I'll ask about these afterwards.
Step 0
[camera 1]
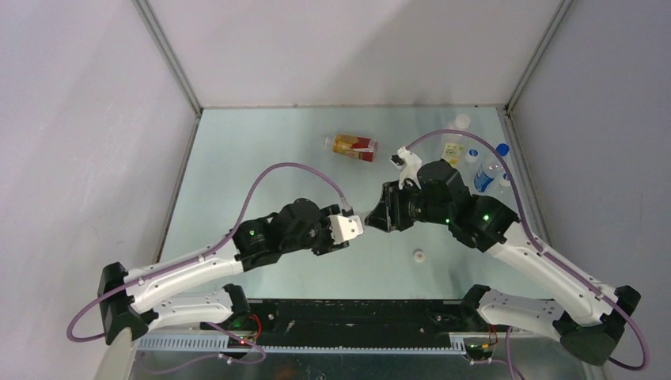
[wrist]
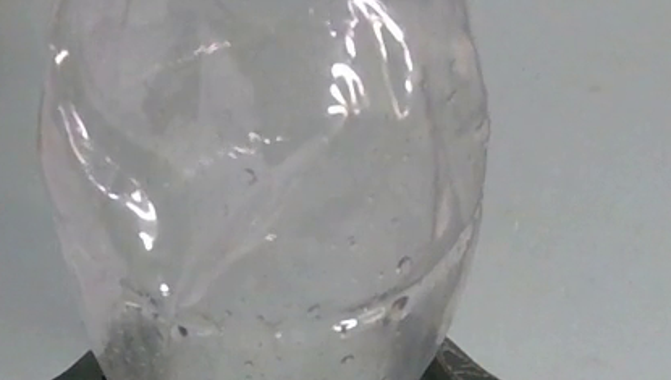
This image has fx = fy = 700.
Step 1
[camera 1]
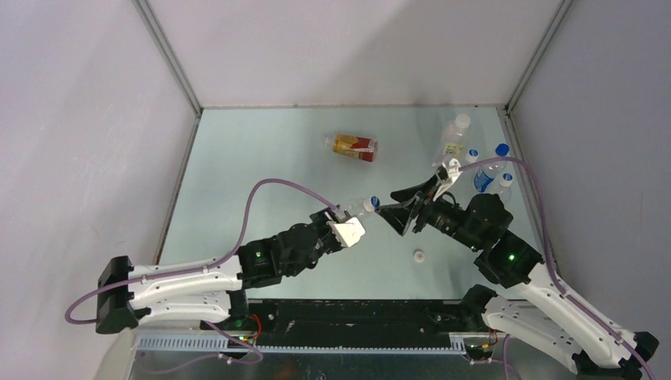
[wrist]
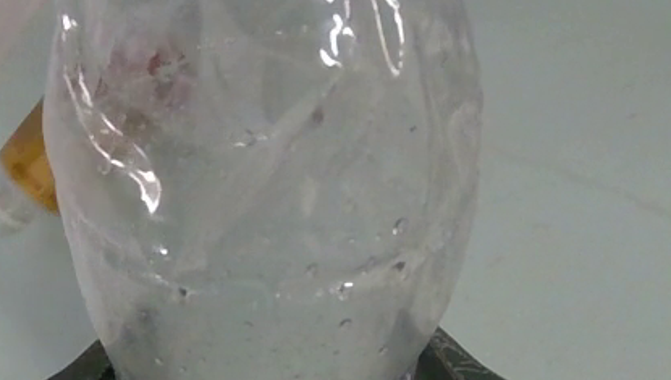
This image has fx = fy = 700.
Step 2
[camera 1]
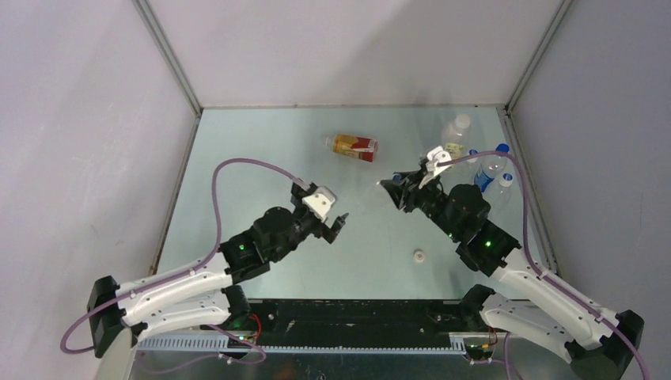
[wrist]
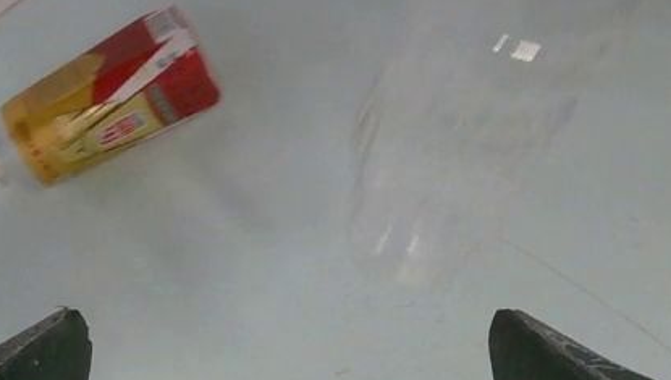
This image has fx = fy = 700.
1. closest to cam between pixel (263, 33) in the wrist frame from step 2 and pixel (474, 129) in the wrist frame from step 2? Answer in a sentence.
Of pixel (263, 33) in the wrist frame from step 2 and pixel (474, 129) in the wrist frame from step 2, the shallower in depth is pixel (474, 129) in the wrist frame from step 2.
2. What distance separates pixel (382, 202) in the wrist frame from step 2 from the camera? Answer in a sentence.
The depth of pixel (382, 202) in the wrist frame from step 2 is 0.434m.
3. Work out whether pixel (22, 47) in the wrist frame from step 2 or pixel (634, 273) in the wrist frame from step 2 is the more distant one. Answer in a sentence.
Ranking pixel (22, 47) in the wrist frame from step 2 and pixel (634, 273) in the wrist frame from step 2 by depth, the farther comes out as pixel (22, 47) in the wrist frame from step 2.
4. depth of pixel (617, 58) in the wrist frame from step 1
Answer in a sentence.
Pixel (617, 58) in the wrist frame from step 1 has a depth from the camera of 0.373m.
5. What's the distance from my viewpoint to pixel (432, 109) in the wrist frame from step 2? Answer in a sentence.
Measured from the camera, pixel (432, 109) in the wrist frame from step 2 is 0.469m away.
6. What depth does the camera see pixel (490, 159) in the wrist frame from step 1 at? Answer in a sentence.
The depth of pixel (490, 159) in the wrist frame from step 1 is 0.380m.
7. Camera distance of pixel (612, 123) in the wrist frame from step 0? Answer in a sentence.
Looking through the camera, pixel (612, 123) in the wrist frame from step 0 is about 0.296m away.
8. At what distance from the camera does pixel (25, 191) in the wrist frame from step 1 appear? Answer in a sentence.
From the lens, pixel (25, 191) in the wrist frame from step 1 is about 0.466m away.
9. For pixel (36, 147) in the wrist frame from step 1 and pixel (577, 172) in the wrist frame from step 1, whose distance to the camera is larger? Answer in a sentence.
Between pixel (36, 147) in the wrist frame from step 1 and pixel (577, 172) in the wrist frame from step 1, the more distant from the lens is pixel (36, 147) in the wrist frame from step 1.
